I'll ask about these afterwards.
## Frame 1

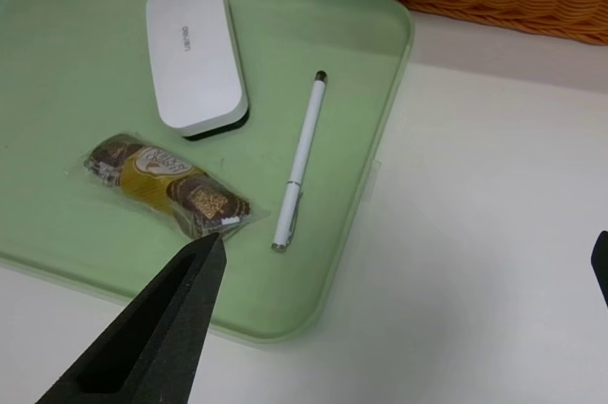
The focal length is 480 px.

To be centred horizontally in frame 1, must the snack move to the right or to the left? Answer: Right.
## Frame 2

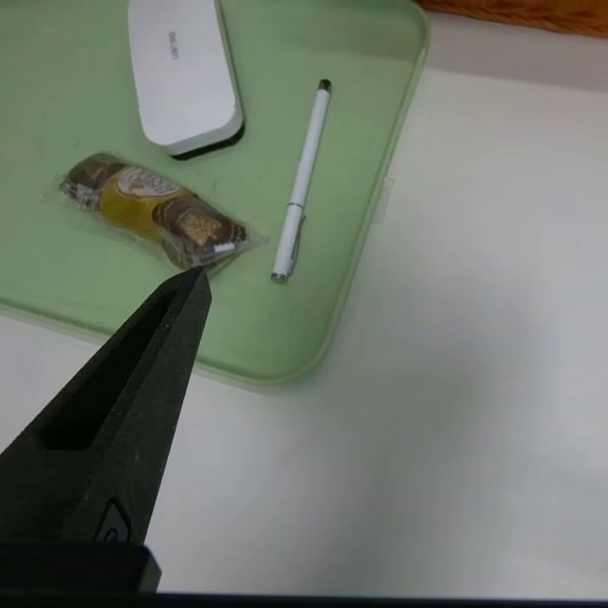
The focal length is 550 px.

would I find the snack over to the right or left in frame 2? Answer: Left.
